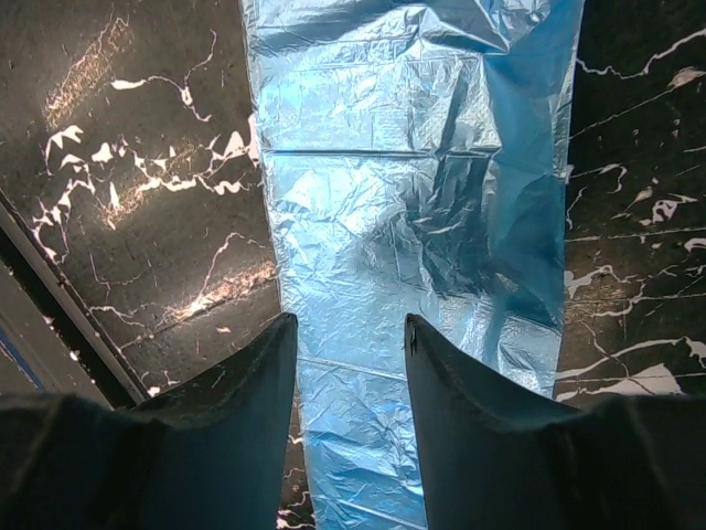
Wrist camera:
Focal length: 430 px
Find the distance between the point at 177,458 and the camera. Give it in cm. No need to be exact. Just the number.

5

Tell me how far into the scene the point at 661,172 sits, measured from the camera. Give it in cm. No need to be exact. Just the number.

12

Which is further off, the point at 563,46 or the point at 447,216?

point at 447,216

